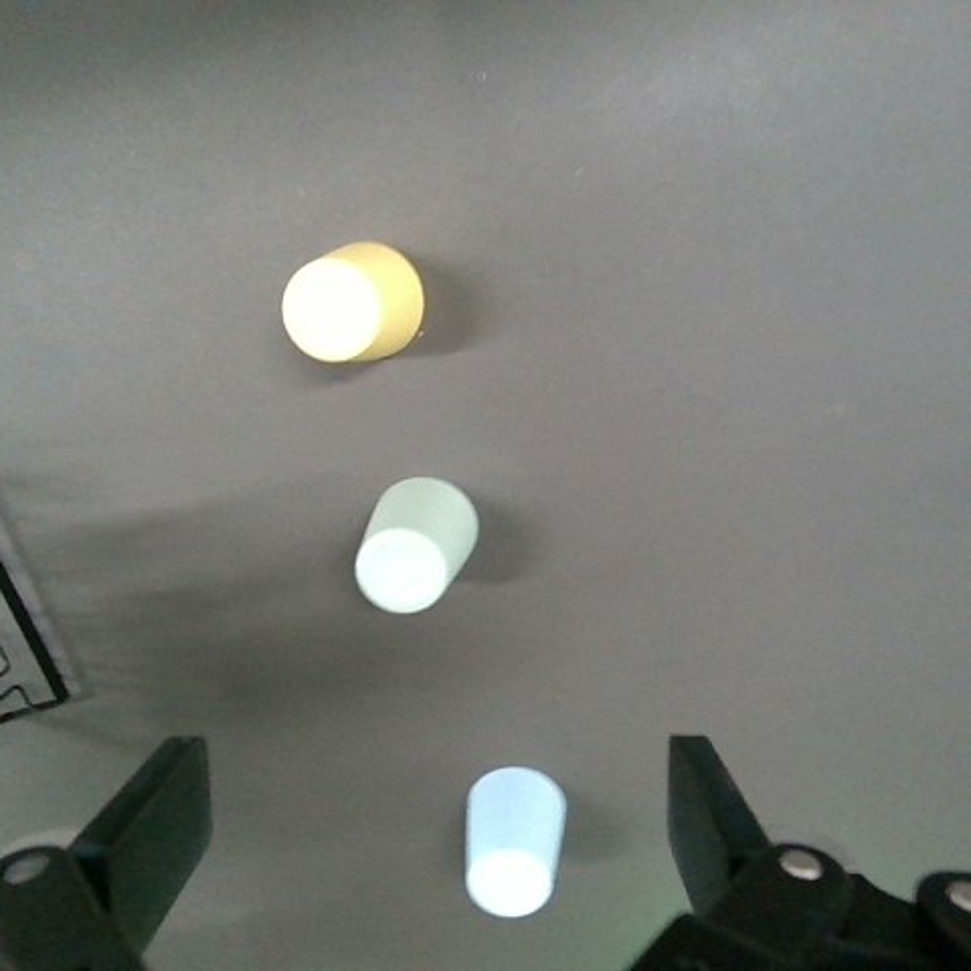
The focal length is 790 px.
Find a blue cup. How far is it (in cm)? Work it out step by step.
Pixel: (516, 840)
Edges: (515, 767), (515, 917)
Size in the image = 917 - 767 = 150 px
Real size ≈ 10.6 cm
Depth = focal length · real size / size in the image = 790 · 10.6 / 150 = 55.8 cm
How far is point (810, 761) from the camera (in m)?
0.590
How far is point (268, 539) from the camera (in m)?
0.576
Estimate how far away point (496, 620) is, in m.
0.579
